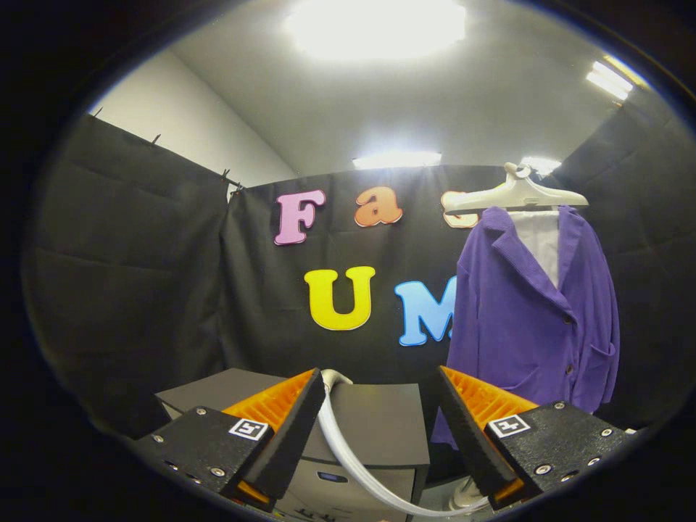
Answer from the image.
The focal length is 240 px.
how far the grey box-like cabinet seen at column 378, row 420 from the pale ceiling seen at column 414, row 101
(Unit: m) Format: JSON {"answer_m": 2.480}
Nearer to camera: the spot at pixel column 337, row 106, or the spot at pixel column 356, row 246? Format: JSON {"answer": "spot at pixel column 356, row 246"}
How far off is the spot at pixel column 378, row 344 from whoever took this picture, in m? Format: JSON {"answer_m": 0.883}
